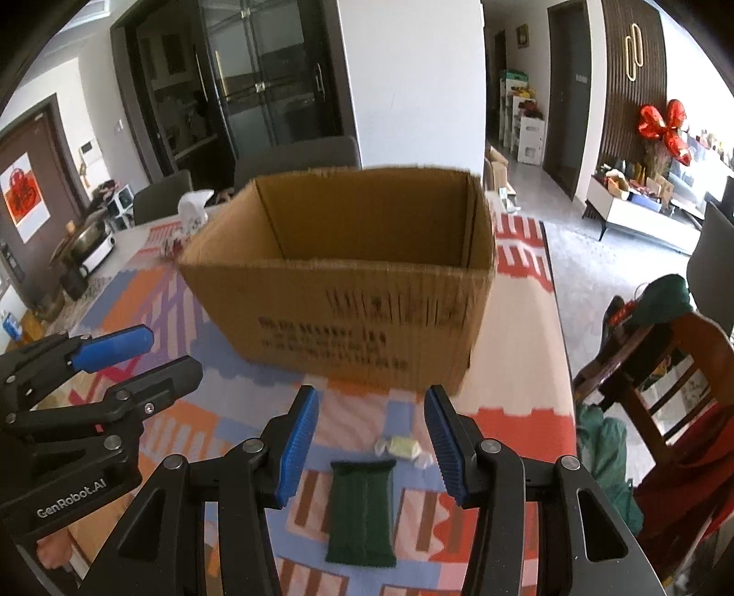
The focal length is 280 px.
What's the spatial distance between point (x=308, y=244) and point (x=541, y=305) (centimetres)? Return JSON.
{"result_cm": 29.4}
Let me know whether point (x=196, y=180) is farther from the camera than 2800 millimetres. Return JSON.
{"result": false}
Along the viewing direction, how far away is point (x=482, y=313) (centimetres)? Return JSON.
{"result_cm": 15.3}
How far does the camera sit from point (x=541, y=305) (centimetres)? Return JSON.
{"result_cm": 30.4}
